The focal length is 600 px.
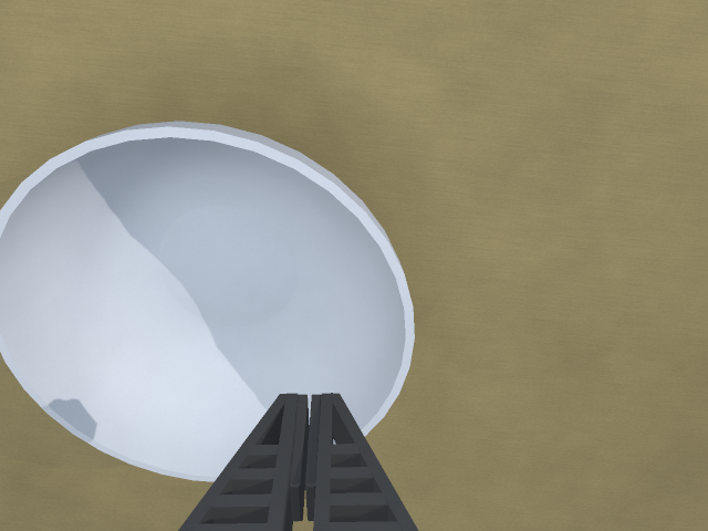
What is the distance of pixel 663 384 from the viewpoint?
269 millimetres

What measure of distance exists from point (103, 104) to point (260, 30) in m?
0.063

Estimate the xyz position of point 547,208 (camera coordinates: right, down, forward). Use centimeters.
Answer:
(7.3, -2.2, 22.8)

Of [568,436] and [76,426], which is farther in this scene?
[568,436]

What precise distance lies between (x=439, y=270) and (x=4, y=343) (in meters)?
0.160

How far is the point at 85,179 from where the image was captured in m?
0.200

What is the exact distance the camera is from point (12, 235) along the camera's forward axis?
19.2 centimetres

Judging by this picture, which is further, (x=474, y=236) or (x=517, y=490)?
(x=517, y=490)

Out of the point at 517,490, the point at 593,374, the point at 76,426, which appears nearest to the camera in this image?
the point at 76,426

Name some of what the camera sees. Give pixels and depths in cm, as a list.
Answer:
- bowl [196, 292]: 24.5 cm

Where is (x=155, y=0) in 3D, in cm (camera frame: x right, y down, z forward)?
(-6.4, -8.6, 19.5)

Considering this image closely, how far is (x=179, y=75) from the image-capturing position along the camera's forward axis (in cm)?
20.7

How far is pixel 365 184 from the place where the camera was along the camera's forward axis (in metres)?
0.225

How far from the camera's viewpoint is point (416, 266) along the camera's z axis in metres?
0.242

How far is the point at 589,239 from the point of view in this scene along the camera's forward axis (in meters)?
0.234

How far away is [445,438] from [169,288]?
14.6cm

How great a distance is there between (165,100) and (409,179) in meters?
0.092

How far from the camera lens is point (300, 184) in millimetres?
210
